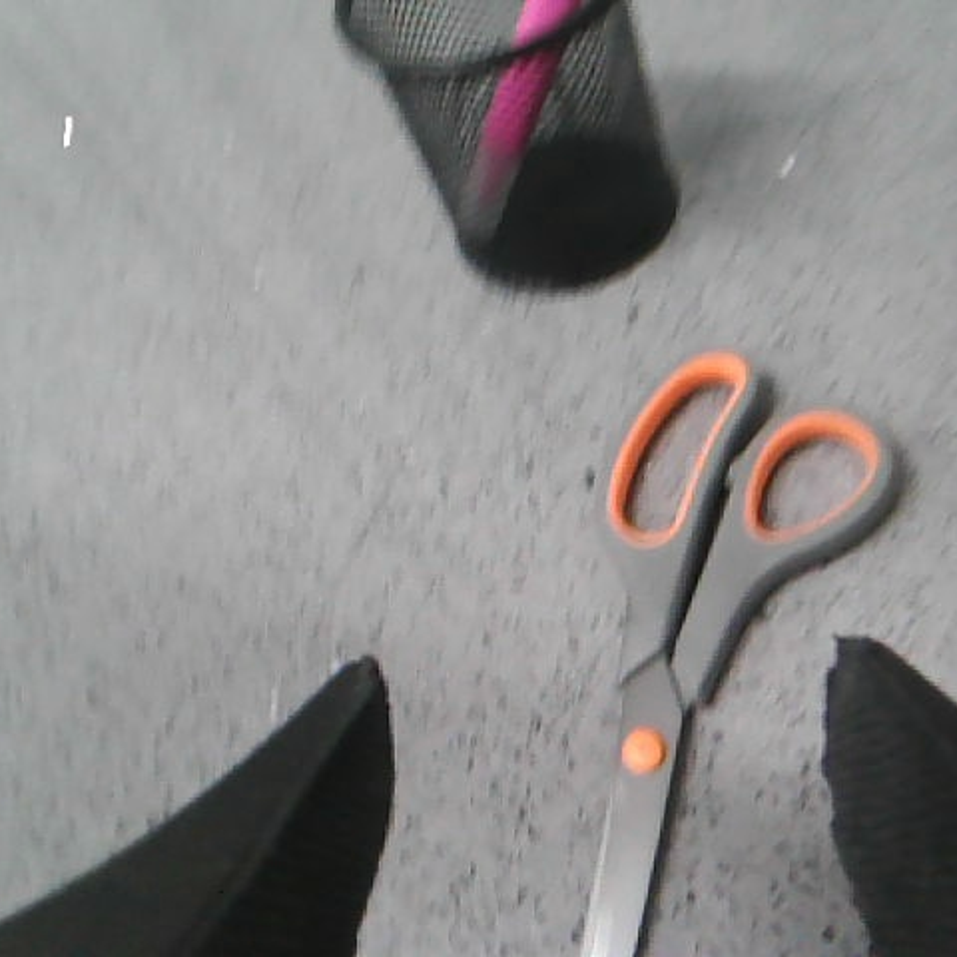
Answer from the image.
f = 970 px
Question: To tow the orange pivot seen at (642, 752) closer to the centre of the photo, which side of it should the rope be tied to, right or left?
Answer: Left

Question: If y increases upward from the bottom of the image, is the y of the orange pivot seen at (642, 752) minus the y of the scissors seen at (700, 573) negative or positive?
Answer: Negative

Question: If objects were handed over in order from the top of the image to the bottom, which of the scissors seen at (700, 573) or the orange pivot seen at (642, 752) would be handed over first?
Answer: The scissors

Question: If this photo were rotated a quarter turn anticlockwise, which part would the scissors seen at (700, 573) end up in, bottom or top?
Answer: Top

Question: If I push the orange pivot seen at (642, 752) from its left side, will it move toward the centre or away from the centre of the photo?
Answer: Away from the centre

